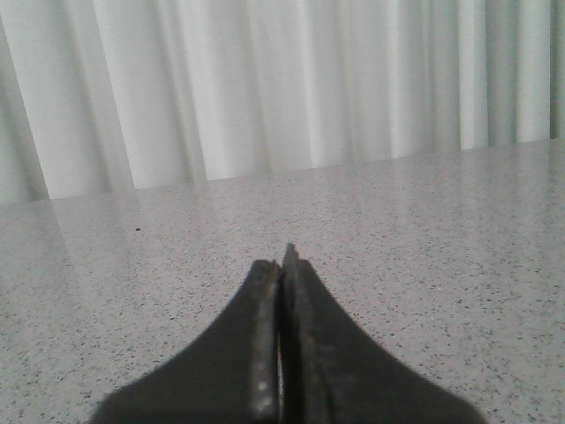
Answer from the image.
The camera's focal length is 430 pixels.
Input: how far past point [57, 361] is point [247, 167], depth-wise
A rough figure will do. Tell me briefly.
Output: Roughly 42 cm.
Input: how far past point [344, 371] is point [161, 196], depth-wise
A rough figure will do. Tell me briefly.
Output: Roughly 60 cm.
Input: Say the depth of point [12, 55]. A rough figure will do. Tell me briefly.
Output: About 67 cm.
Input: I need to know: is point [404, 88] over 160 cm from the camera? Write 1 for yes and 0 for no.
Output: 0
Input: Measure point [57, 361] to point [12, 55], straight line. A rough figure will do. Tell me briefly.
Output: Close to 56 cm.
